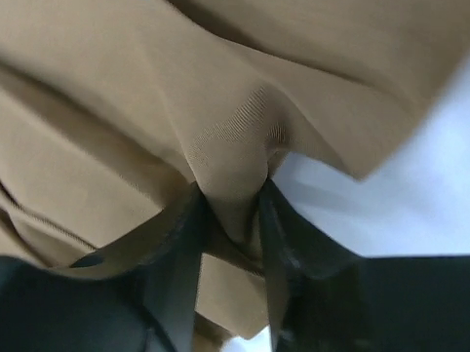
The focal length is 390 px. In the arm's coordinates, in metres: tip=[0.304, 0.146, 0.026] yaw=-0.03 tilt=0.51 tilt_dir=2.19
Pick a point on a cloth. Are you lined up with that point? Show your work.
Cloth: pixel (132, 50)
Where the gripper would land: (232, 188)
Offset right in the picture ~ -0.037 m
Offset up in the picture ~ 0.051 m
Picture right, in the arm's axes = (cos(yaw), sin(yaw)) = (cos(-0.03), sin(-0.03)) = (1.000, -0.030)
Picture up, in the arm's axes = (-sin(yaw), cos(yaw)) = (0.030, 1.000)
Move = offset right * picture right + offset up * picture up = -0.037 * (1.000, -0.030) + 0.051 * (0.030, 1.000) = (-0.035, 0.052) m
Goal = tip + move = (0.304, 0.146) + (-0.035, 0.052) = (0.269, 0.198) m
Distance to move = sqrt((-0.035)**2 + 0.052**2) = 0.063 m
Lined up (within 0.02 m)? 0.063 >= 0.02, so no
